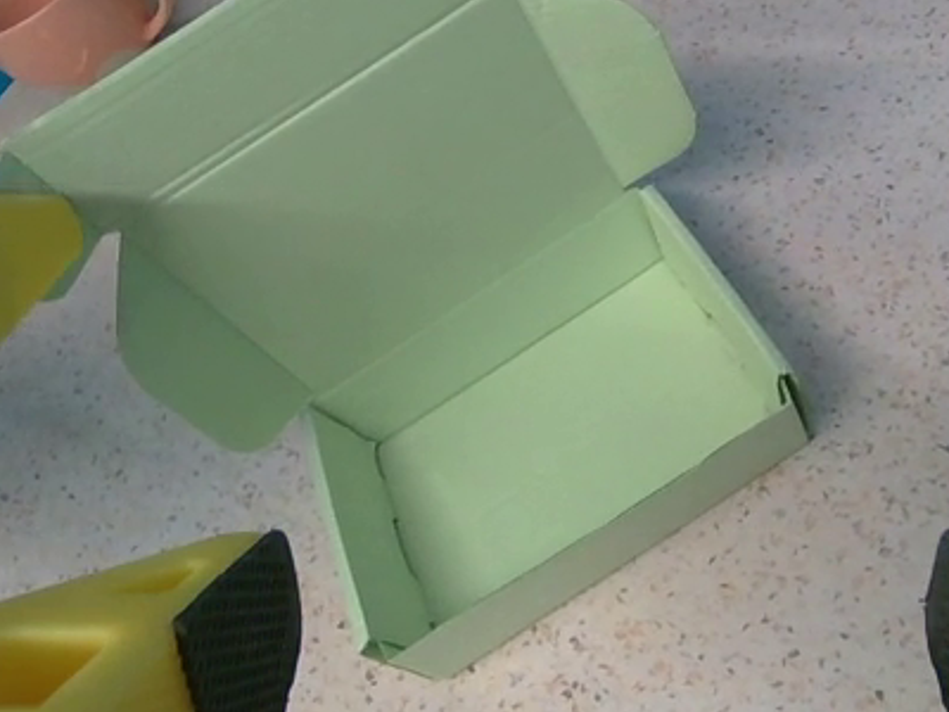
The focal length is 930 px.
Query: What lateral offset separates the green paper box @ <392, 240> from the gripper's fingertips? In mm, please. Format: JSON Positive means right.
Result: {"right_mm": -72}
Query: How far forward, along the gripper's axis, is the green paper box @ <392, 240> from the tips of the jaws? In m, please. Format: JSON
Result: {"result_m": 0.211}
